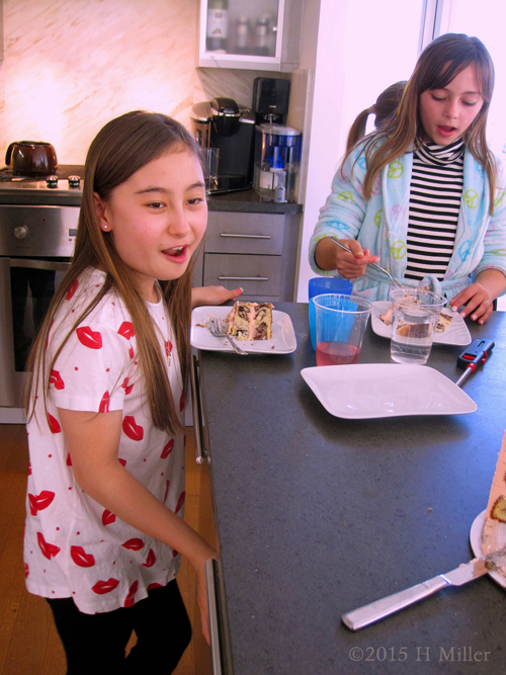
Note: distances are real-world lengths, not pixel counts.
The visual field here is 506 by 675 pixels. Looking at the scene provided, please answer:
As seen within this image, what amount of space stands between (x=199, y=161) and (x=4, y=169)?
7.34 feet

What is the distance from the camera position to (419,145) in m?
1.56

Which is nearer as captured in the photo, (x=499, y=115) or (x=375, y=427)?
(x=375, y=427)

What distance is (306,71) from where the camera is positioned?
252 cm

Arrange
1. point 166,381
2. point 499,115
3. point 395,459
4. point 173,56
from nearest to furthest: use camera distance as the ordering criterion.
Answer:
point 395,459
point 166,381
point 499,115
point 173,56

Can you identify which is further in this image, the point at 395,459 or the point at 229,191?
the point at 229,191

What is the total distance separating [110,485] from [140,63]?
2645mm

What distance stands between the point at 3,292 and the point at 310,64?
1666 millimetres

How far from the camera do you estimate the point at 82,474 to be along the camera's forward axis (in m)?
0.81

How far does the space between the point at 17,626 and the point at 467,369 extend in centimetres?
136

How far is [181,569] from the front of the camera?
1748 millimetres

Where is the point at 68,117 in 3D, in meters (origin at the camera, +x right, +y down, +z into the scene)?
(-0.95, -1.12, 2.88)

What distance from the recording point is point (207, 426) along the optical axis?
0.80 metres

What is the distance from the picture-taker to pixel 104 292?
86 cm

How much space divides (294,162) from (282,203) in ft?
0.91

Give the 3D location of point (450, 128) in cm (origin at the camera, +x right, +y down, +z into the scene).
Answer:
(51, -54, 145)

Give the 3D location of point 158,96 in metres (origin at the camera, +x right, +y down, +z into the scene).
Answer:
(-0.49, -1.25, 2.93)

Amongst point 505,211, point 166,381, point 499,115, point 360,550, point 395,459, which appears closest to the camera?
point 360,550

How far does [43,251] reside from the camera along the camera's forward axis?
7.84 ft

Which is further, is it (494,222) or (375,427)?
(494,222)

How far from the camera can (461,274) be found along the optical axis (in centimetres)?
156

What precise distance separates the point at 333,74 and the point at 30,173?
56.4 inches

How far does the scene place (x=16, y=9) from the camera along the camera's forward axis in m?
2.71
